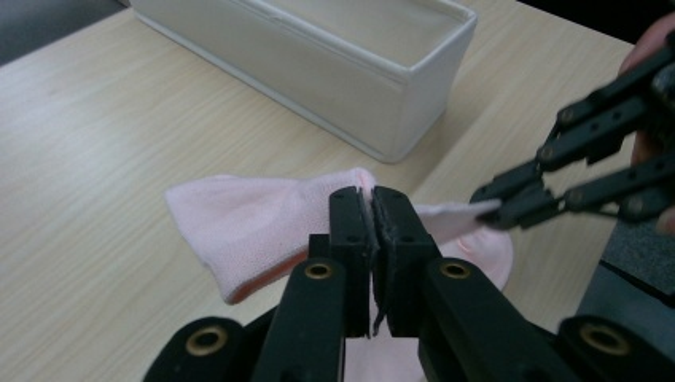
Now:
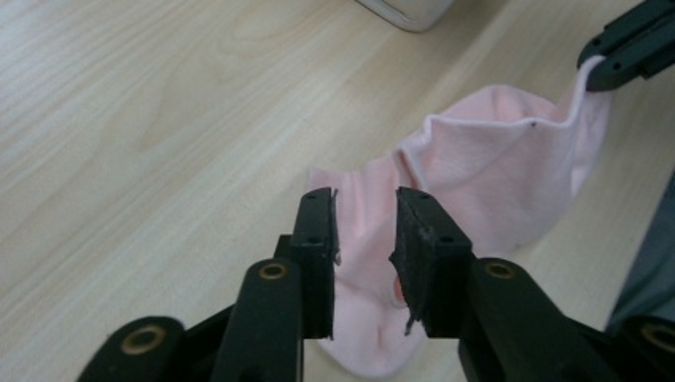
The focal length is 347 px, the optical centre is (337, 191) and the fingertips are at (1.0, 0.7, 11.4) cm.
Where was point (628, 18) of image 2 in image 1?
[507, 176]
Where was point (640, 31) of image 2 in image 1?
[518, 190]
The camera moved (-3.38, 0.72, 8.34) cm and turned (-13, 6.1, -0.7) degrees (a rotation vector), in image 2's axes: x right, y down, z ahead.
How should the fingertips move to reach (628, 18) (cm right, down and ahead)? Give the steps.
Same point in image 1: (507, 176)
Lens distortion: small
Without the rotation = (507, 176) rotated by (13, -6.1, 0.7) degrees = (469, 99)
Parallax in x = 469 - 628 = -159 px
Pixels from centre = 469 - 337 = 132 px
Depth = (focal length * move right - pixels from centre * move ahead) / parallax = (347 * (-3.38) - 132 * 8.34) / (-159) = (-1172.86 - 1100.88) / (-159) = -2273.74 / (-159) = 14.3 cm
Right of the camera = (x - centre x) * depth / focal length = (628 - 337) * 14.3 / 347 = 12.0 cm
Down from the camera = (y - centre y) * depth / focal length = (18 - 191) * 14.3 / 347 = -7.1 cm
Offset = (right, down, depth) - fingertips = (12.0, -7.1, 14.3) - (1.0, 0.7, 11.4) = (11.0, -7.8, 2.9) cm
Between the fingers? no
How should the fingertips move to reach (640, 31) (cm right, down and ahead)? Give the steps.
Same point in image 1: (518, 190)
Lens distortion: small
Without the rotation = (518, 190) rotated by (13, -6.1, 0.7) degrees = (478, 114)
Parallax in x = 478 - 640 = -162 px
Pixels from centre = 478 - 337 = 141 px
Depth = (focal length * move right - pixels from centre * move ahead) / parallax = (347 * (-3.38) - 141 * 8.34) / (-162) = (-1172.86 - 1175.94) / (-162) = -2348.8 / (-162) = 14.5 cm
Right of the camera: about 12.8 cm
Down from the camera: about -6.8 cm
Offset = (right, down, depth) - fingertips = (12.8, -6.8, 14.5) - (1.0, 0.7, 11.4) = (11.8, -7.5, 3.1) cm
Between the fingers? no
